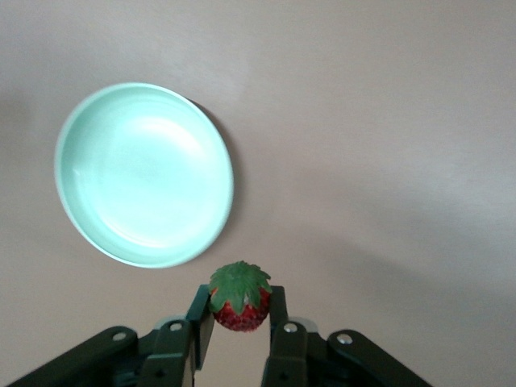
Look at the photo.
Q: Could the robot's hand less easily wrap fully around the plate located at [143, 171] than around the strawberry located at [240, 290]?
1: no
2: yes
A: 2
Q: If you could just squeeze the plate located at [143, 171] through an opening, would the strawberry located at [240, 290] make it through that same opening?
1: yes
2: no
A: 1
